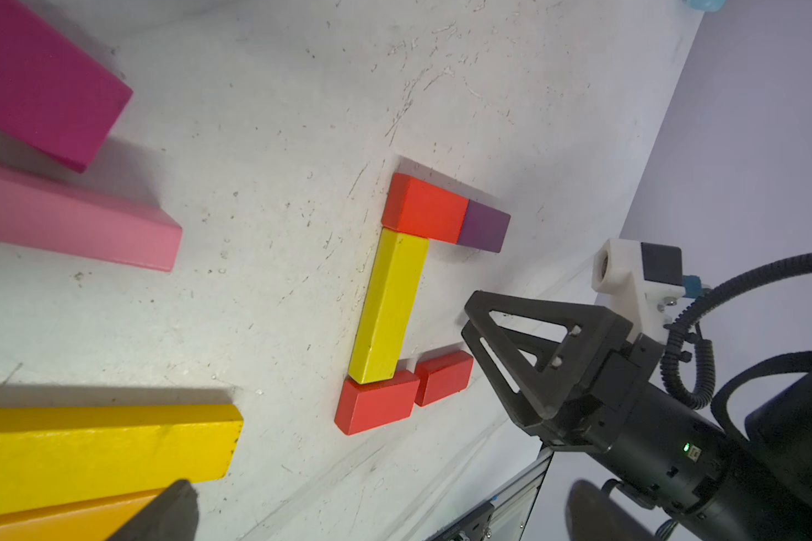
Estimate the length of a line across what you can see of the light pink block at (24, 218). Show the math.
Actual span ≈ 1.8 cm
Edge pixels: (19, 245), (33, 174)
Span in the image = √((33 - 19)² + (245 - 174)²) = 72 px
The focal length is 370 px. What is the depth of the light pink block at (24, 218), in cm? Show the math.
Depth = focal length × actual span / span in the image = 370 × 1.8 / 72 = 9.2 cm
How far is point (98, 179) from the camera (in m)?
0.124
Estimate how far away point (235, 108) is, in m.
0.145
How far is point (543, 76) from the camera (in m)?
0.282
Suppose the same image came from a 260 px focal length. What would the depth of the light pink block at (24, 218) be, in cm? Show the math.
Depth = focal length × actual span / span in the image = 260 × 1.8 / 72 = 6.5 cm
